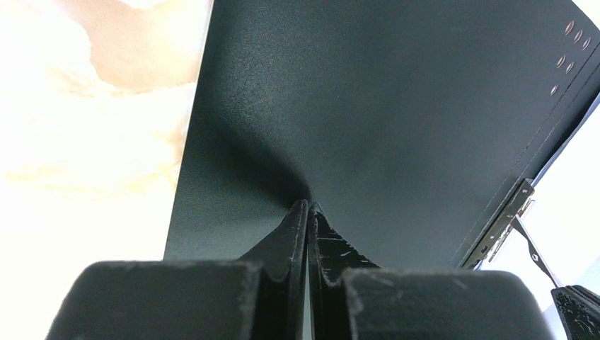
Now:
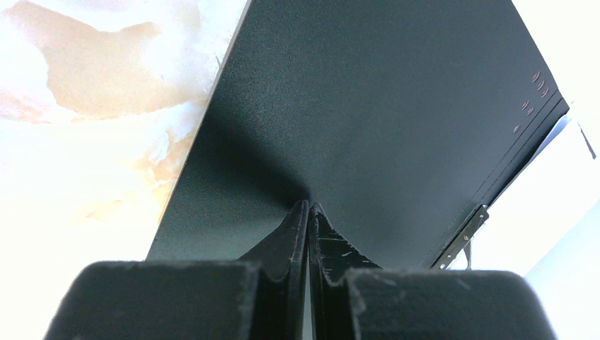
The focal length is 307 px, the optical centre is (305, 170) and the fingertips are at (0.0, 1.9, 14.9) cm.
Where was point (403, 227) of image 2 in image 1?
[433, 210]
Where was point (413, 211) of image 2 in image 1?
[442, 193]
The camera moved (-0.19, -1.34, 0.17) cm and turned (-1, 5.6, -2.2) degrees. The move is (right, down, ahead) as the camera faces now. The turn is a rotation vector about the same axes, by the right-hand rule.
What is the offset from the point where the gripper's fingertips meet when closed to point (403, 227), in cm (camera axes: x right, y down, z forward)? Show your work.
In image 1: (433, 210)
Lens distortion: small
Corrected for the turn = (433, 210) rotated by (1, -5.6, 2.2) degrees = (397, 207)
Parallax in y = 207 - 227 = -20 px
Pixels from centre = 207 - 170 = 37 px
Depth = (focal length · move down - pixels from centre · move ahead) / parallax = (307 · (-1.34) - 37 · 0.17) / (-20) = (-411.38 - 6.29) / (-20) = -417.67 / (-20) = 20.9 cm
Right of the camera = (x - centre x) · depth / focal length = (403 - 305) · 20.9 / 307 = 6.7 cm
Down from the camera = (y - centre y) · depth / focal length = (227 - 170) · 20.9 / 307 = 3.9 cm
From the fingertips = (right, down, depth) - fingertips = (6.7, 3.9, 20.9) - (0.0, 1.9, 14.9) = (6.7, 2.0, 6.0) cm
Is that point where the fingertips would close? no
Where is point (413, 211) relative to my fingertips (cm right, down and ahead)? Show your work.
In image 1: (442, 193)
Lens distortion: small
Corrected for the turn = (442, 193) rotated by (1, -5.6, 2.2) degrees = (406, 191)
Parallax in y = 191 - 211 = -20 px
Pixels from centre = 191 - 170 = 21 px
Depth = (focal length · move down - pixels from centre · move ahead) / parallax = (307 · (-1.34) - 21 · 0.17) / (-20) = (-411.38 - 3.57) / (-20) = -414.95 / (-20) = 20.7 cm
Right of the camera = (x - centre x) · depth / focal length = (413 - 305) · 20.7 / 307 = 7.3 cm
Down from the camera = (y - centre y) · depth / focal length = (211 - 170) · 20.7 / 307 = 2.8 cm
From the fingertips = (right, down, depth) - fingertips = (7.3, 2.8, 20.7) - (0.0, 1.9, 14.9) = (7.3, 0.9, 5.8) cm
Is that point where the fingertips would close? no
